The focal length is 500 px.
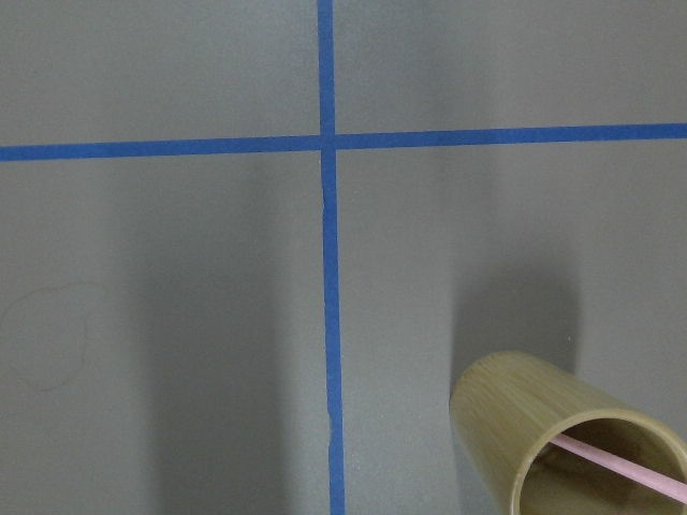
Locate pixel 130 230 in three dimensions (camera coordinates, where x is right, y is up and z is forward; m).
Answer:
(-0.144, 0.017, 0.334)

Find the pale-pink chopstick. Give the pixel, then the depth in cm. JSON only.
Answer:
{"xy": [628, 465], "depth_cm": 21.6}

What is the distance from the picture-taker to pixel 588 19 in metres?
0.324

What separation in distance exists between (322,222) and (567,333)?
0.179m

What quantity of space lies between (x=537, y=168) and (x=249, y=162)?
0.626 feet

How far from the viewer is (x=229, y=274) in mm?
334

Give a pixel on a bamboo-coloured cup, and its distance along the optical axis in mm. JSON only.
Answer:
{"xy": [514, 413], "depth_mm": 239}

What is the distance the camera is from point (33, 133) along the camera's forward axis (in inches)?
13.13

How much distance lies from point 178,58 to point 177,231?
0.115 metres

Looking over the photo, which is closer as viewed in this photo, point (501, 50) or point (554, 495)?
point (554, 495)

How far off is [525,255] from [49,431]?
34.5 cm

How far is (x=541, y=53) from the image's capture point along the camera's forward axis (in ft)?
1.069

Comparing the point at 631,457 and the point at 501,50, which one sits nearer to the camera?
the point at 631,457

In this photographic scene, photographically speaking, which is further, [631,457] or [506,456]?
[631,457]

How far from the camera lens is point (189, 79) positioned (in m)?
0.330

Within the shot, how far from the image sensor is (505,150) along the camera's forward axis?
32.8 centimetres

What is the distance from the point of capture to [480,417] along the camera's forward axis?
0.884 feet

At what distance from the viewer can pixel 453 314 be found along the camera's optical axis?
332 millimetres

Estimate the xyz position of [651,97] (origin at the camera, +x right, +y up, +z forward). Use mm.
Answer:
(201, 105, 325)
